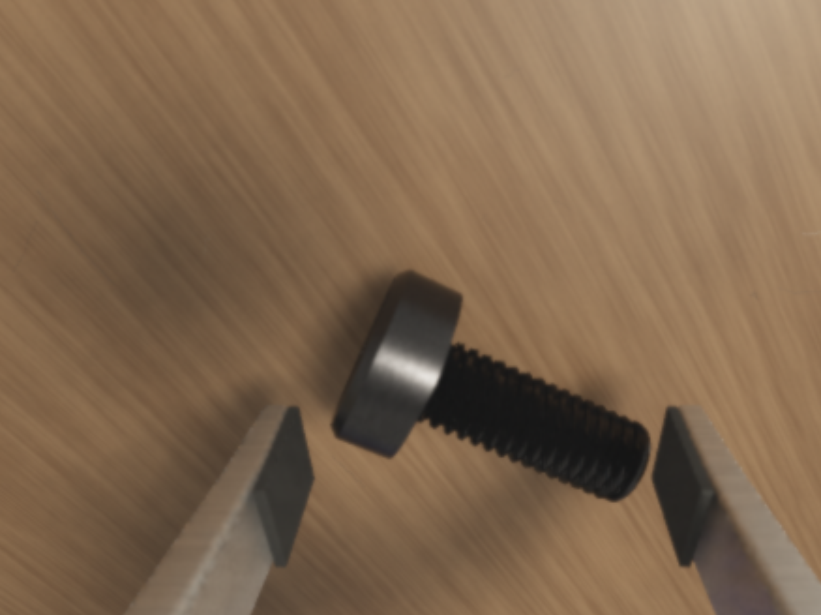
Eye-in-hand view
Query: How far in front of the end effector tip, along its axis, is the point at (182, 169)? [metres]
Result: 0.031 m forward.
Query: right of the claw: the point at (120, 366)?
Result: no
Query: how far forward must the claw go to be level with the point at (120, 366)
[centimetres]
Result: That'd be 2.5 cm.
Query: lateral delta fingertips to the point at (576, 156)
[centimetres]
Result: Best guess: 1.9 cm right.
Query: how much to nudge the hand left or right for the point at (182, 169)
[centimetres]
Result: Maybe 6.2 cm left.
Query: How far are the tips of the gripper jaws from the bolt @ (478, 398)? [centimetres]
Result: About 1.1 cm straight-line.
